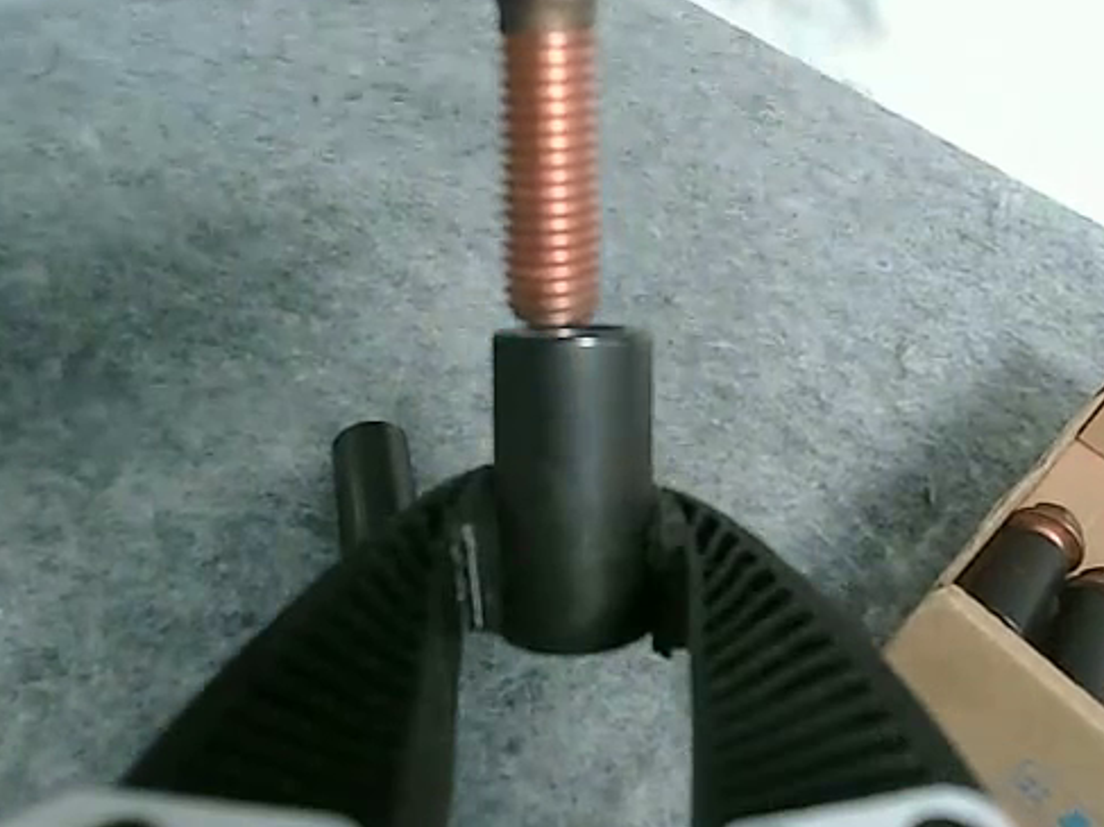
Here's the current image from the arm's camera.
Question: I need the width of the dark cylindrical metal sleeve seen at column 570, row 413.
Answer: 1.7 cm

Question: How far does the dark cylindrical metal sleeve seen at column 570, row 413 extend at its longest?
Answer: 3.4 cm

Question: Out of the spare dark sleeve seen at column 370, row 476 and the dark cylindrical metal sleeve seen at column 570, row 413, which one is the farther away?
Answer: the spare dark sleeve

